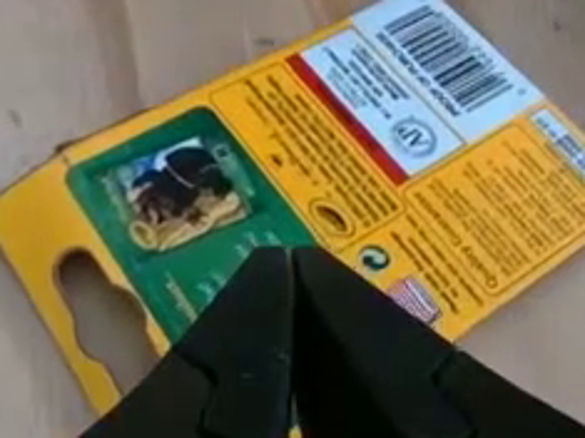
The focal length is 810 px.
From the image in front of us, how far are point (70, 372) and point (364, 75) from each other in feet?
0.284

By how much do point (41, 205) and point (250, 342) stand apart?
3.44 inches

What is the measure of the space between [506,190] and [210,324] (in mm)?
103

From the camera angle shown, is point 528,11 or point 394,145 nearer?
point 394,145

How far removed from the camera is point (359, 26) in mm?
184

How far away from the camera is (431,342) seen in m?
0.079

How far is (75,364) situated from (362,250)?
56 mm

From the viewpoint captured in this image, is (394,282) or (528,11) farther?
(528,11)

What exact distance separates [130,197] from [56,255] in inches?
0.69

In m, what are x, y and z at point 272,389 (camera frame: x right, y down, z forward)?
(-0.002, 0.014, 0.068)

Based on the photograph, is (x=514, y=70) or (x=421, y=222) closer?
(x=421, y=222)

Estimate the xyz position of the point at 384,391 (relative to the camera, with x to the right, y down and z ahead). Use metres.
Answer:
(0.007, 0.014, 0.069)

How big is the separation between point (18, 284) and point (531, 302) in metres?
0.101

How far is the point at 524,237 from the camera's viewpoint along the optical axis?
0.164m

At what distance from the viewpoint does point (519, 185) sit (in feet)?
0.557

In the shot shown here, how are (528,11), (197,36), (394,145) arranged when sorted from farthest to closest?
1. (528,11)
2. (197,36)
3. (394,145)

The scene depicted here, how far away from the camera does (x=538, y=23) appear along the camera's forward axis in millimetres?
209

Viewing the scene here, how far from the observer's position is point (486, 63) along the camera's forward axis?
7.24 inches

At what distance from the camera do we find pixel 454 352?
0.253 ft

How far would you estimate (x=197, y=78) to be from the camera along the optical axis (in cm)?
18.3

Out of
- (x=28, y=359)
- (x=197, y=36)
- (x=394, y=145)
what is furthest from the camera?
(x=197, y=36)

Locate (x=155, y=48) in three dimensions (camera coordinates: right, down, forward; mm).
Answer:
(-32, -40, 186)

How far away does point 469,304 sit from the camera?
155mm
